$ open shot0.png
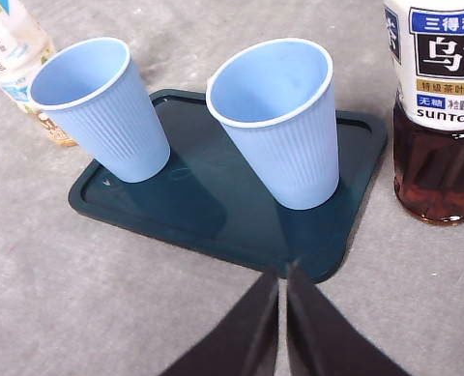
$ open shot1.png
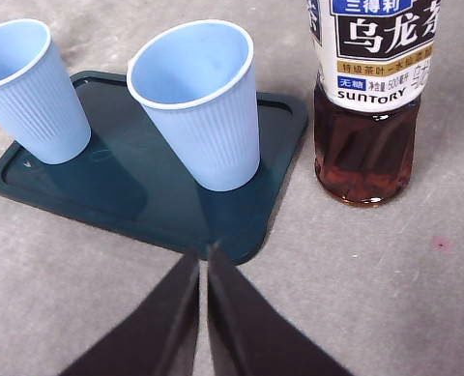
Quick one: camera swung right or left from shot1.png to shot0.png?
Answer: left
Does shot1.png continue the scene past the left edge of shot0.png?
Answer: no
